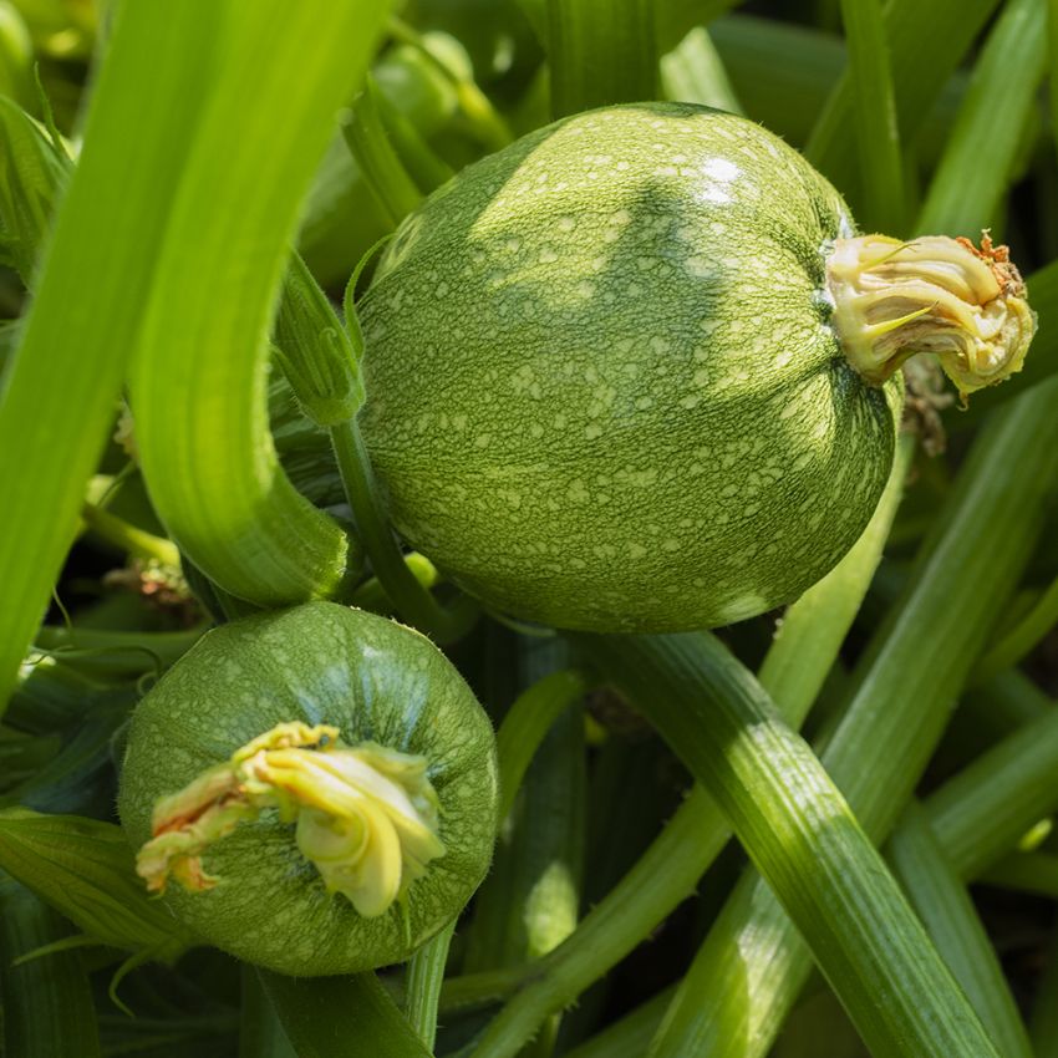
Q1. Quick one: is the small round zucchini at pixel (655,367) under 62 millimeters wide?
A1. No.

